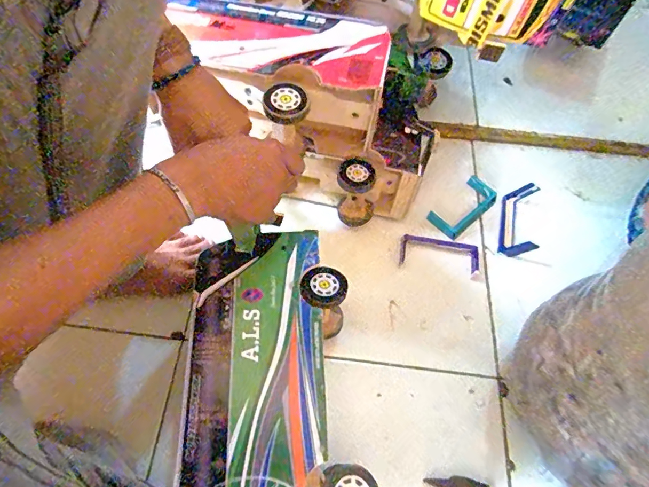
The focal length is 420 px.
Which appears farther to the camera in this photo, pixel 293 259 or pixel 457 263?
pixel 457 263

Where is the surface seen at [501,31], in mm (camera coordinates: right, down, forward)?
(190, -227, 468)

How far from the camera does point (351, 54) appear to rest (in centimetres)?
49.2

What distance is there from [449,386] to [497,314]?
0.123 m

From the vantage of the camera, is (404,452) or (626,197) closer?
(404,452)

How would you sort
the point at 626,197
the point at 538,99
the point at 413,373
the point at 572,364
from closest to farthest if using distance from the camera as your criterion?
the point at 572,364
the point at 413,373
the point at 626,197
the point at 538,99

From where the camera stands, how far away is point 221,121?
410 mm

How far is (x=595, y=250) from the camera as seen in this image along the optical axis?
62.0 centimetres

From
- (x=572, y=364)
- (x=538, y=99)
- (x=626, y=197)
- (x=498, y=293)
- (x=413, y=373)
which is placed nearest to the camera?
(x=572, y=364)

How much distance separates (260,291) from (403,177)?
0.241 metres

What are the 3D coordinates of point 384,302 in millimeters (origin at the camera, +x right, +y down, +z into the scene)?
(79, 80, 578)

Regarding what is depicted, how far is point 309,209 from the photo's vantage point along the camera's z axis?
2.078ft

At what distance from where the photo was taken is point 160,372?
0.515 metres

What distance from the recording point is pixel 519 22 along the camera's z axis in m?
0.460

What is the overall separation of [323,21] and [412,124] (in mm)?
178

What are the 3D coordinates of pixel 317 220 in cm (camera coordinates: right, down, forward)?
(-1.1, -3.4, 62.7)

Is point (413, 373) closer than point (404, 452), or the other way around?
point (404, 452)

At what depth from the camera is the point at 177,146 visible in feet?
1.355

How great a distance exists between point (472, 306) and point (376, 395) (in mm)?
182

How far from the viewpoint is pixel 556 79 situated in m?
0.793

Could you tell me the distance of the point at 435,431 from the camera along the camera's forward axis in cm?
50.2

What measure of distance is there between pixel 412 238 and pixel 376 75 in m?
0.241

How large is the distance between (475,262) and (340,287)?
236 millimetres
